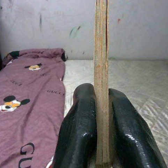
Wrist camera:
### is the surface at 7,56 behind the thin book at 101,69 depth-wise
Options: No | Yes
Yes

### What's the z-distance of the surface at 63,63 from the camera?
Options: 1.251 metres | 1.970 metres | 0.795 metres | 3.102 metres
1.251 metres

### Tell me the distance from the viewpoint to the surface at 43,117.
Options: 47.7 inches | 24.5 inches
24.5 inches

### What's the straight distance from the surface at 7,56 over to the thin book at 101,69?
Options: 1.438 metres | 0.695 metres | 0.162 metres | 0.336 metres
1.438 metres

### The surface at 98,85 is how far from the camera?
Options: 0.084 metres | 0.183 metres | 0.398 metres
0.084 metres

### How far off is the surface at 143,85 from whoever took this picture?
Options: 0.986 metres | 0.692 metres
0.986 metres

